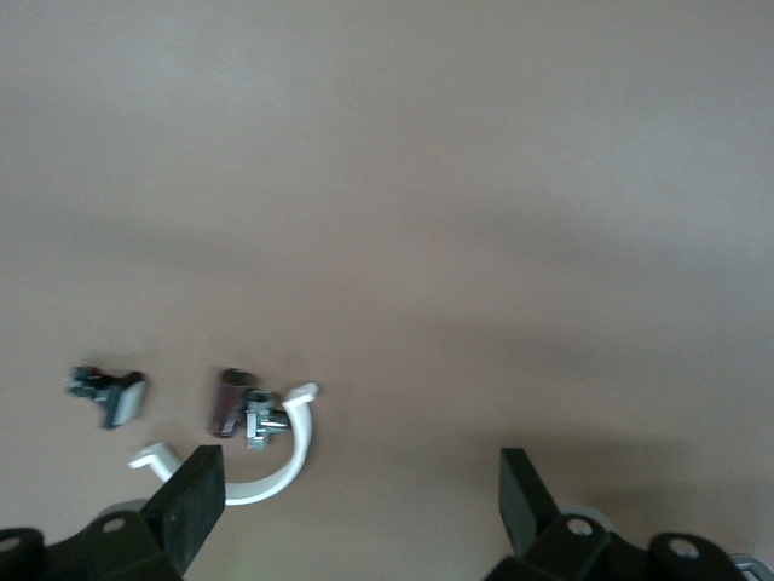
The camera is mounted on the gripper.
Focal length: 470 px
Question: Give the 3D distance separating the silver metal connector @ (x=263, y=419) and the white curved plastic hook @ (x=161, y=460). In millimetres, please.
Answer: 115 millimeters.

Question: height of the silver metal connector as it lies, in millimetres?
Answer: 19 millimeters.

